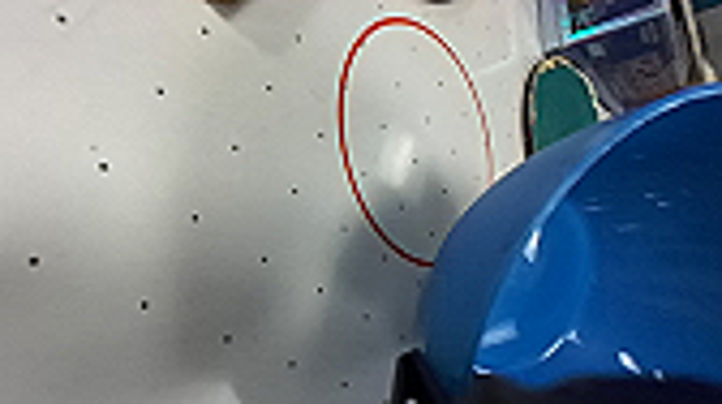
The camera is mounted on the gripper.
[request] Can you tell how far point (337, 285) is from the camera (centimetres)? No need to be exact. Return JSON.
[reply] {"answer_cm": 15}
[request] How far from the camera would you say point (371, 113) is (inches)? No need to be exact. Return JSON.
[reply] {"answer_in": 7}
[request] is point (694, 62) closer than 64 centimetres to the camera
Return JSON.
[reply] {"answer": true}
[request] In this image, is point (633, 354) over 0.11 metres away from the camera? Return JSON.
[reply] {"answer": true}
